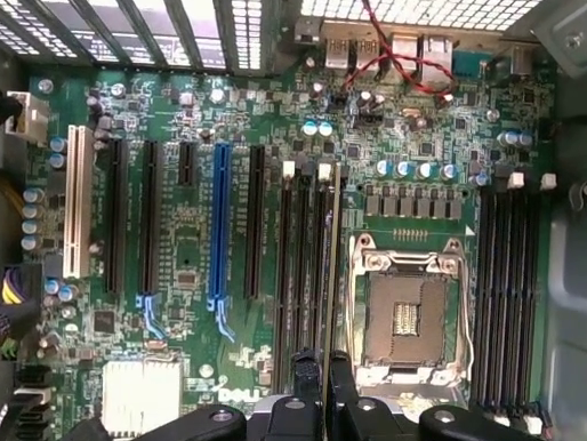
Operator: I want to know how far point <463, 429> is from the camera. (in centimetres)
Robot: About 9.7 cm from the camera.
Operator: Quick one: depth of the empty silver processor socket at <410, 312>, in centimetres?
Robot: The depth is 27.6 cm.
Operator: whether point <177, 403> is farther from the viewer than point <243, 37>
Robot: Yes.
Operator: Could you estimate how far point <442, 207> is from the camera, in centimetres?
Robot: It's about 27.4 cm away.
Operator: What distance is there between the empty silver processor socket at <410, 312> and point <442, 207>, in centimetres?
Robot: I'd say 6.7 cm.
